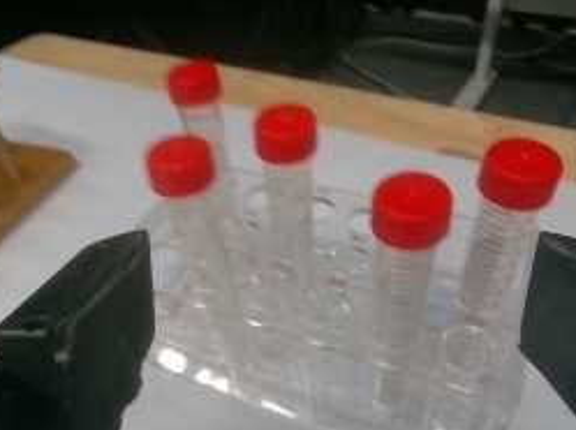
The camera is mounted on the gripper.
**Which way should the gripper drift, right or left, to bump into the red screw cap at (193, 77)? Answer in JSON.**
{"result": "left"}

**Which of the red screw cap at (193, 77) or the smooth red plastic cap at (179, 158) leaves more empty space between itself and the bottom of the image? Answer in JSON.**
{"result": "the red screw cap"}

